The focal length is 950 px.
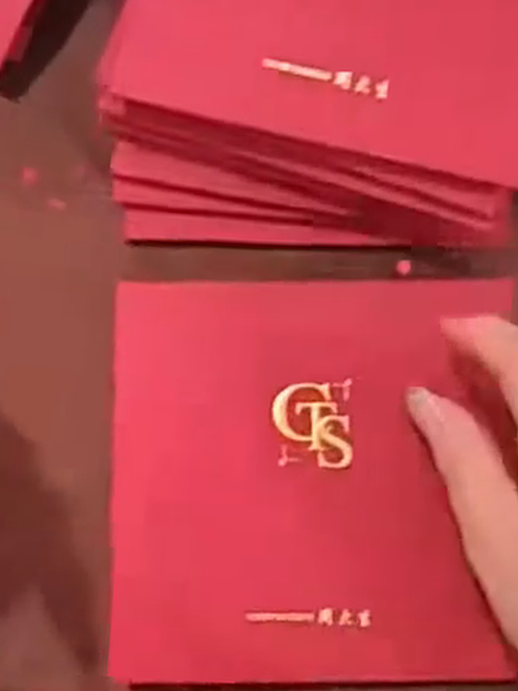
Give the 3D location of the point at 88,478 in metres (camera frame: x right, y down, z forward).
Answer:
(-0.060, 0.047, 0.327)

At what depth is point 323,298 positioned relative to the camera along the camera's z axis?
340 mm

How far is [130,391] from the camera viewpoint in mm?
329

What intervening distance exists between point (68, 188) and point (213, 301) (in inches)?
2.77

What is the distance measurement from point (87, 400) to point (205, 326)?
0.049 metres

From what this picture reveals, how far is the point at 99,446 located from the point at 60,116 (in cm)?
12.5

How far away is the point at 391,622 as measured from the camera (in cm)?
32.6

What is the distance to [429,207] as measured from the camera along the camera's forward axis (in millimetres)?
326

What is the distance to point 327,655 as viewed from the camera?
330 millimetres

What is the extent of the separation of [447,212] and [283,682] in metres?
0.172

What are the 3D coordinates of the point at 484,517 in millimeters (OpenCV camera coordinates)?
(66, 51, 281)

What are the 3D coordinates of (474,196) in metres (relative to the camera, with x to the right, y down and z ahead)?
(0.070, -0.048, 0.321)

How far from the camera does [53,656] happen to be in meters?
0.321

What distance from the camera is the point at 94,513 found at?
0.326m

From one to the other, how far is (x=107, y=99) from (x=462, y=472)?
17.0cm

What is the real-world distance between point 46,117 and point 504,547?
22.2 cm

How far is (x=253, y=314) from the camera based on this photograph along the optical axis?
33.7 centimetres

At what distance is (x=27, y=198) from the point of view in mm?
349
